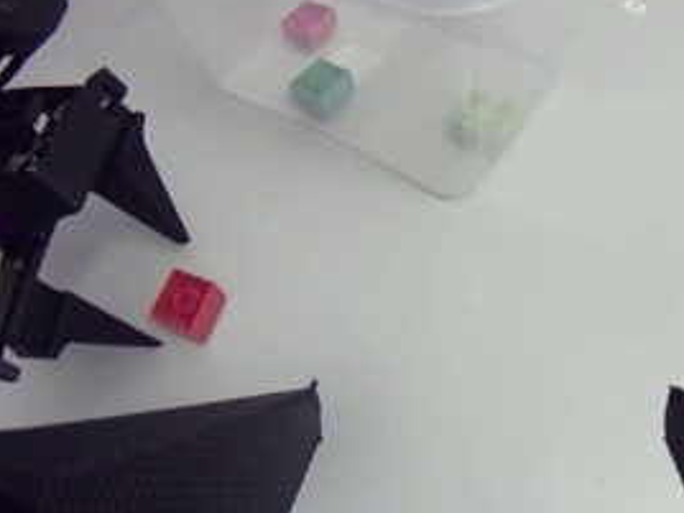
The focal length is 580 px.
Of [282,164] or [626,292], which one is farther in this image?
[282,164]

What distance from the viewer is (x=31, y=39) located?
183 millimetres

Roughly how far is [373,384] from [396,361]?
17 mm

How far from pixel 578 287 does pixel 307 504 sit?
0.611 ft

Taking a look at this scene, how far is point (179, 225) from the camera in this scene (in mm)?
334

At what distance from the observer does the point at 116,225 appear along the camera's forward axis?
394mm

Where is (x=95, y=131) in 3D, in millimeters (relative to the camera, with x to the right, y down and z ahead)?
(-102, -48, 218)

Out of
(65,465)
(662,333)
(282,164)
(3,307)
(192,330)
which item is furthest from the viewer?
(282,164)

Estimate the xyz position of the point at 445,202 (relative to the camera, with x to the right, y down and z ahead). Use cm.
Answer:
(6.2, -3.2, 34.4)

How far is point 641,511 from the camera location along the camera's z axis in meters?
0.234

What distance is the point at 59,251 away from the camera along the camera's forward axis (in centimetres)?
39.6

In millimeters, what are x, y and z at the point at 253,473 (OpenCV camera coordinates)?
(-15, 33, 85)

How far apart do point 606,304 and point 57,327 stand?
0.280 metres

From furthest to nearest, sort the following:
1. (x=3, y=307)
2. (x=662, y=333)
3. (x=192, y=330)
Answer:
(x=192, y=330), (x=662, y=333), (x=3, y=307)

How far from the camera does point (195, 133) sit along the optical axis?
420 millimetres

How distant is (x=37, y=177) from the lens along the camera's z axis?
0.197m

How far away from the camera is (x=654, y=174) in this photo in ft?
1.055

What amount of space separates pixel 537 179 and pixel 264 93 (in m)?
0.199

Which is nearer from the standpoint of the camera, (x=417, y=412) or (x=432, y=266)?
(x=417, y=412)

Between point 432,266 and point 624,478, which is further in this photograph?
point 432,266

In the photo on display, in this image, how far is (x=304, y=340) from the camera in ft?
1.051

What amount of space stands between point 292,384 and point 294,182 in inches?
5.25
